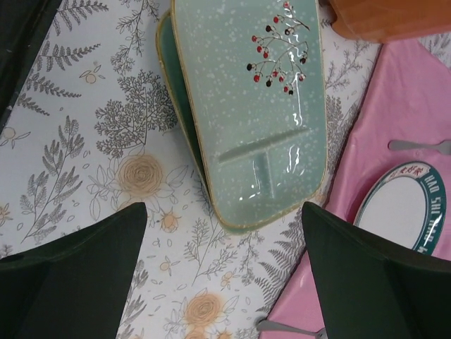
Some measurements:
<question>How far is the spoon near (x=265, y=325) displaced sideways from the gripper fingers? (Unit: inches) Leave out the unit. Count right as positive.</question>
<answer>+2.0</answer>
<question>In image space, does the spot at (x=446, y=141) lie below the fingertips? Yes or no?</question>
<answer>No</answer>
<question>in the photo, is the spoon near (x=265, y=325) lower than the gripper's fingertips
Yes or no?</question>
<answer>Yes</answer>
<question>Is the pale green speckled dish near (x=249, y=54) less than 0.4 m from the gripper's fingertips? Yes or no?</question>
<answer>Yes</answer>
